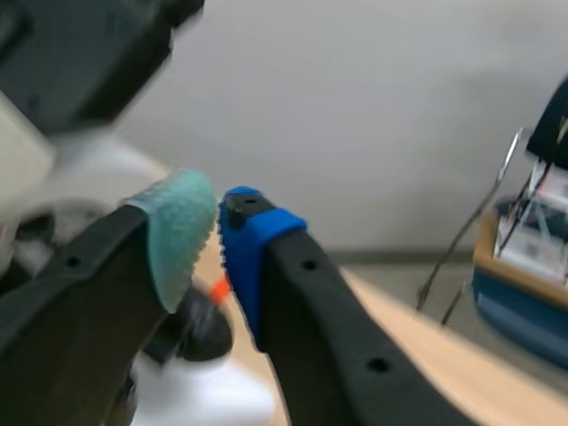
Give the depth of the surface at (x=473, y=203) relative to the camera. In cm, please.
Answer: ~159 centimeters.
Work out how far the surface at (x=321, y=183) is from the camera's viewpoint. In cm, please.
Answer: ~145 centimeters.
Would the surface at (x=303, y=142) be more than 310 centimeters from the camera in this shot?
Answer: No.
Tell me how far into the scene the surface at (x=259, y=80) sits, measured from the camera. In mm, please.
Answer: ~1201 millimeters.
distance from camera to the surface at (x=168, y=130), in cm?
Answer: ~124 centimeters.
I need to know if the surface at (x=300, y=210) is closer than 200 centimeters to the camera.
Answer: Yes.
